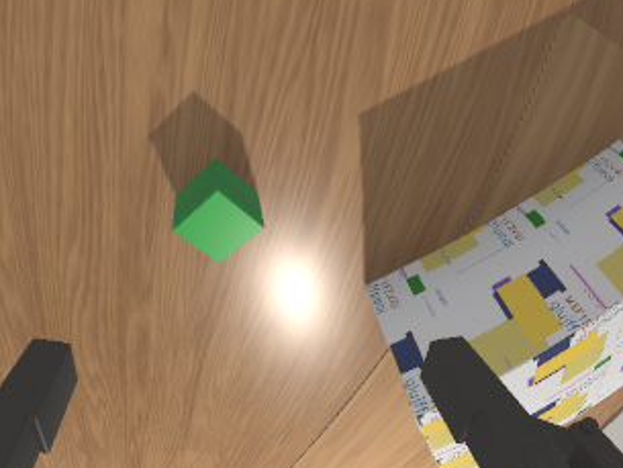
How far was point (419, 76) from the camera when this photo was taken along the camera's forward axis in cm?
17.9

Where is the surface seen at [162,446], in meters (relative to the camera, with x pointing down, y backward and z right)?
(0.191, -0.338, -0.120)

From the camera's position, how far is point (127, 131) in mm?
165

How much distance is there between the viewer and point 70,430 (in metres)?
0.307

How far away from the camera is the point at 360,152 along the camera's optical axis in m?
0.196

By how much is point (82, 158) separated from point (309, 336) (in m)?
0.170

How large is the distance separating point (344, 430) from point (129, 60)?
0.339 metres

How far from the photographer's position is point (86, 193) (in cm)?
17.8

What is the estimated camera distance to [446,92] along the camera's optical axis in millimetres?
186

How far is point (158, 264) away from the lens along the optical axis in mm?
211

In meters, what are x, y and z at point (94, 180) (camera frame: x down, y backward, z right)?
(-0.022, -0.175, -0.096)

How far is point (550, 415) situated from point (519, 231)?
0.411ft

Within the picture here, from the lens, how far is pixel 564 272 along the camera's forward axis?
0.642 ft

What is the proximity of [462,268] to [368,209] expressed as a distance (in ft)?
0.205
